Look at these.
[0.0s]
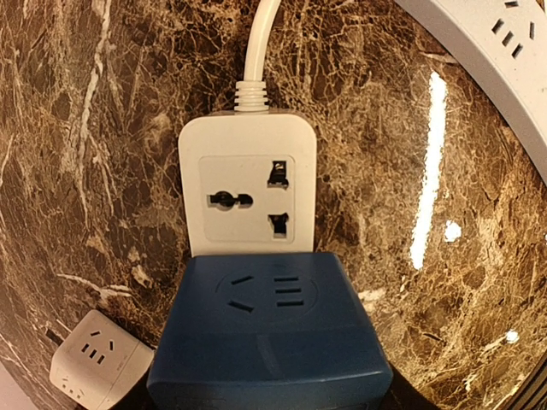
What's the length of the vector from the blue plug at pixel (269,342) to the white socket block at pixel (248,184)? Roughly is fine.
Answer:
It's about 6 centimetres.
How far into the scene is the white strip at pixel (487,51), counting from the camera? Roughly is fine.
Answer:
The depth is 8 centimetres.
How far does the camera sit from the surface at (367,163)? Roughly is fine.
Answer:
Somewhere near 13 centimetres.
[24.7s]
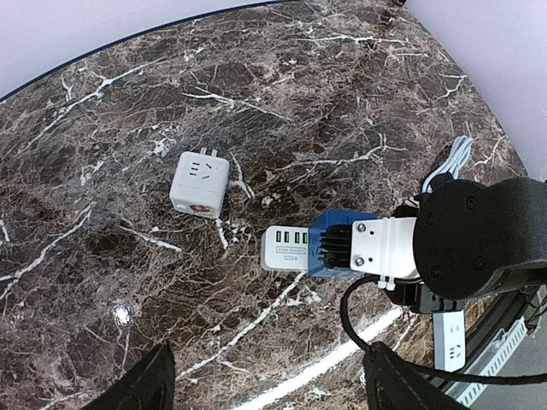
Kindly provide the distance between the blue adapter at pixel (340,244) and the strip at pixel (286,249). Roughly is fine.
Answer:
I get 12 centimetres.
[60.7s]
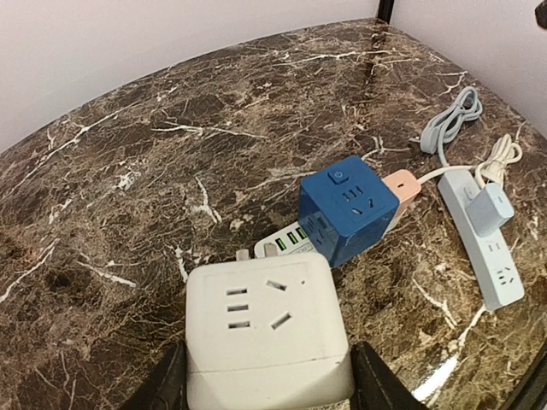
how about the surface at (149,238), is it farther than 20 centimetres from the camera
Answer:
yes
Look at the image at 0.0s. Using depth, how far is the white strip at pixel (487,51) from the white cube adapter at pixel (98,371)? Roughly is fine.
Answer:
Roughly 26 centimetres in a straight line.
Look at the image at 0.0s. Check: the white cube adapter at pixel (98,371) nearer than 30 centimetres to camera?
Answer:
yes
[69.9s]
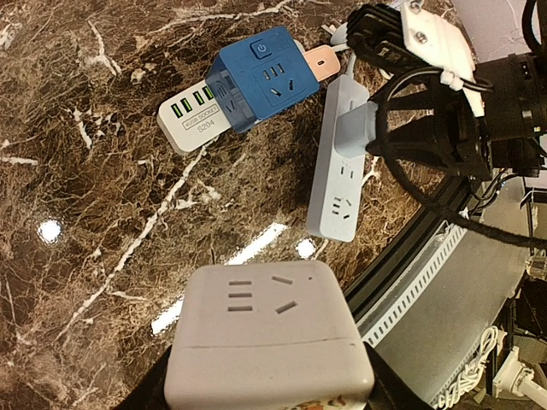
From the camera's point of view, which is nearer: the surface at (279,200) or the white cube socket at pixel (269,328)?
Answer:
Should be the white cube socket at pixel (269,328).
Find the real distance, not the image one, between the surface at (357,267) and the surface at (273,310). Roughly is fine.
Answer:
Close to 30 centimetres.
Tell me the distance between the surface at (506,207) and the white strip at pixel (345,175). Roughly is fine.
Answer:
About 56 centimetres, straight-line.
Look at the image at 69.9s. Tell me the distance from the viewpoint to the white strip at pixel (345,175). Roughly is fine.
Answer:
That's 27 centimetres.
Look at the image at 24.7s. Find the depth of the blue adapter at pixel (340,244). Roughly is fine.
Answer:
Estimated at 22 centimetres.
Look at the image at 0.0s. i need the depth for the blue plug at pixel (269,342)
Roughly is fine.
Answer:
7 centimetres or so.
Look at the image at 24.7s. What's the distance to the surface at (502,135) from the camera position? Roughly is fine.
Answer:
Looks like 52 centimetres.
